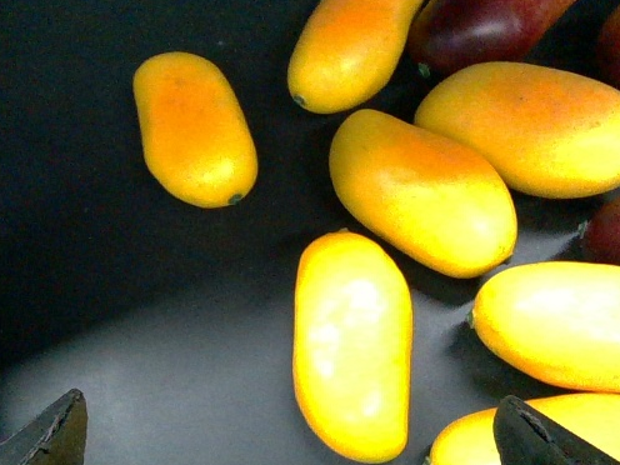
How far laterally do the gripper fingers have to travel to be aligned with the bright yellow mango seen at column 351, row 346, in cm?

4.1cm right

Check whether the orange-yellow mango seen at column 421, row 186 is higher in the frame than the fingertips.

yes

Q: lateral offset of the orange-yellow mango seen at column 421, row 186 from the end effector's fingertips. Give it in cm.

8.1cm right

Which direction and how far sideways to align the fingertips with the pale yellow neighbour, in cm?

13.5cm right

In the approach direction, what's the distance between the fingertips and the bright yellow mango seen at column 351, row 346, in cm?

11.8cm

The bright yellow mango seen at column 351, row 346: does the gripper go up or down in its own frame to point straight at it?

down

